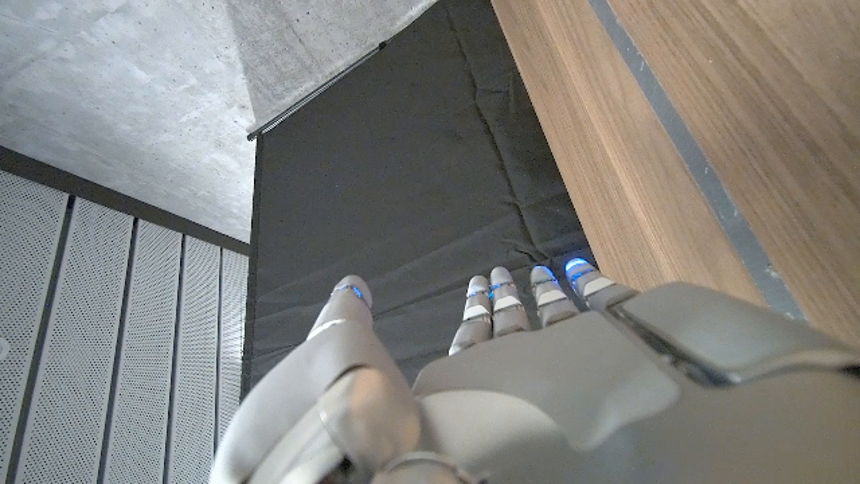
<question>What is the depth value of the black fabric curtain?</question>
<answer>around 72cm</answer>
